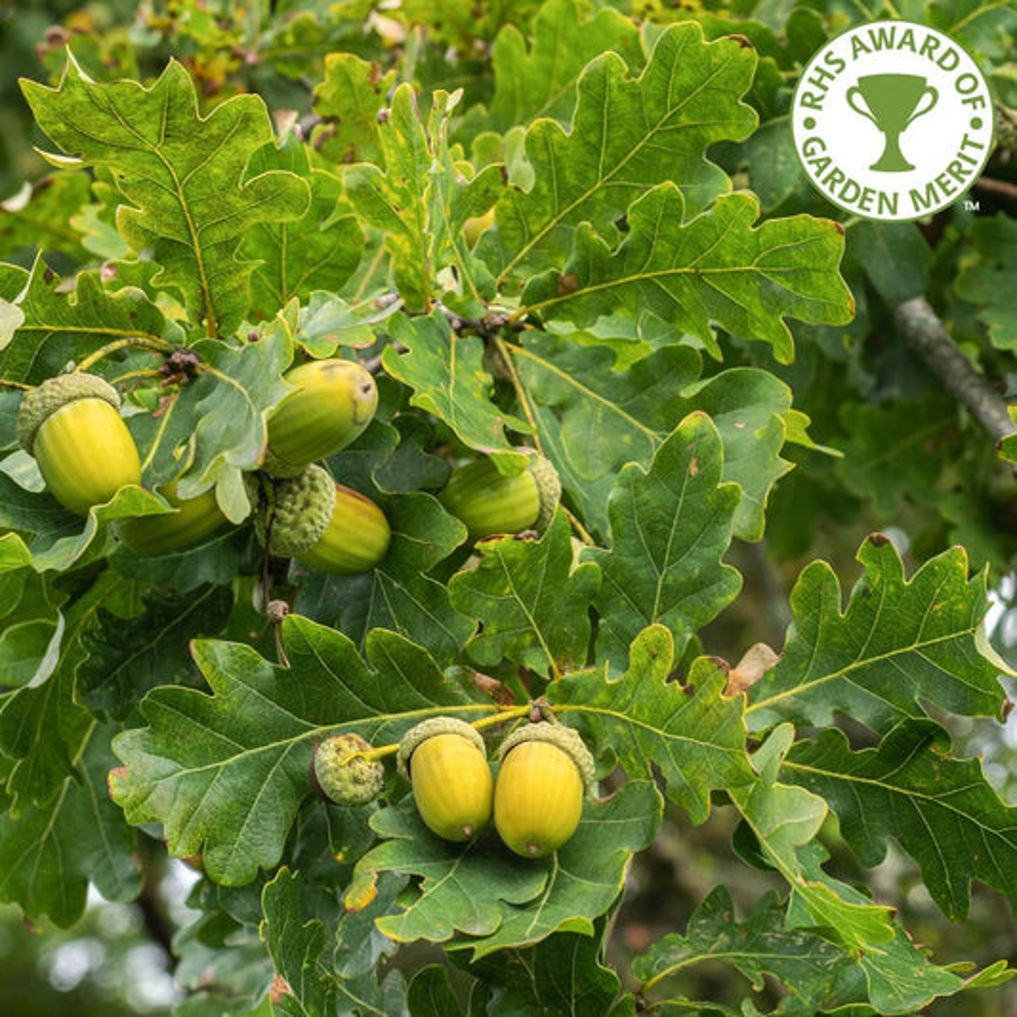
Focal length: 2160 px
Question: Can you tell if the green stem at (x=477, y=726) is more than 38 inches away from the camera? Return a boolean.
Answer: false

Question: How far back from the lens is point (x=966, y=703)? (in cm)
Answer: I'd estimate 43 centimeters.

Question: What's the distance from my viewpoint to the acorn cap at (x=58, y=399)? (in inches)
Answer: Depth: 16 inches.

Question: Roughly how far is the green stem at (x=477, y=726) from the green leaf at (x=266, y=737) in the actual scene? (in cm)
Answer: 4 centimeters

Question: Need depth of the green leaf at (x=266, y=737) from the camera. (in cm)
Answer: I'd estimate 42 centimeters.

